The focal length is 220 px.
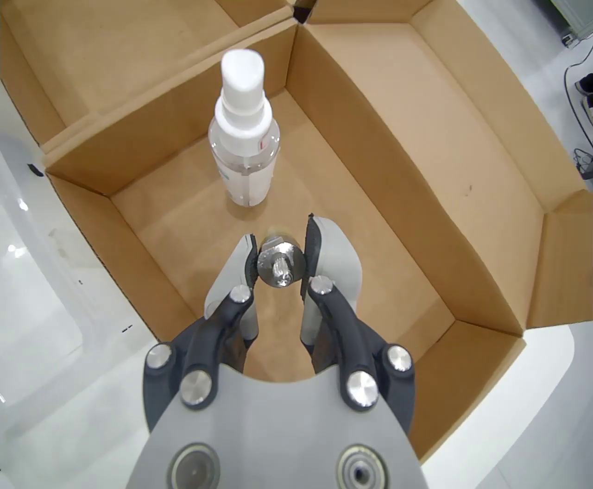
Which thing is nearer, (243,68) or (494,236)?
(243,68)

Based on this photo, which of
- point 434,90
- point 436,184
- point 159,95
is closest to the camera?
point 159,95

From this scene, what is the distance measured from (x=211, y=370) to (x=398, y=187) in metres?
0.193

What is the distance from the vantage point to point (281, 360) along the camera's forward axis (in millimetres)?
200

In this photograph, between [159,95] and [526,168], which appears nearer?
[159,95]

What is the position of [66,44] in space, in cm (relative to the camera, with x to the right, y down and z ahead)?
(-22.5, -19.5, 20.2)

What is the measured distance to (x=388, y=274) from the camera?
224 mm

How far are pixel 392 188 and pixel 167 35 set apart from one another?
0.891 feet

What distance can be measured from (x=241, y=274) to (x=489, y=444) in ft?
1.211

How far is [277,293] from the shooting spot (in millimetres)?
207

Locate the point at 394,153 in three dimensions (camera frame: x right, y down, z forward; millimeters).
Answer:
(86, -65, 175)

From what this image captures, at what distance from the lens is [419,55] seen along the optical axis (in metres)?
0.234

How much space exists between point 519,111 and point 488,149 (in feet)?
0.260

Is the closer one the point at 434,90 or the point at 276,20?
the point at 276,20

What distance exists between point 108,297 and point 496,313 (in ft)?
1.115

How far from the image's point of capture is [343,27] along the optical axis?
7.28 inches

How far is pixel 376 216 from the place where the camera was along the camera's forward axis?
22.8cm

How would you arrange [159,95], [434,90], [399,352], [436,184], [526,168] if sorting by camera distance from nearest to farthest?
[399,352] → [159,95] → [436,184] → [434,90] → [526,168]

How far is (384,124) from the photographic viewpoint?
16.6 cm

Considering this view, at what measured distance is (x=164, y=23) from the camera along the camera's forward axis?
0.217m

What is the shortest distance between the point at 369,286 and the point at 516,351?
0.422 feet

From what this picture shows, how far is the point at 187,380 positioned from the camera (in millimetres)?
57

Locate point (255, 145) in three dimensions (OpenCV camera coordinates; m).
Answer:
(-0.016, -0.043, 0.108)
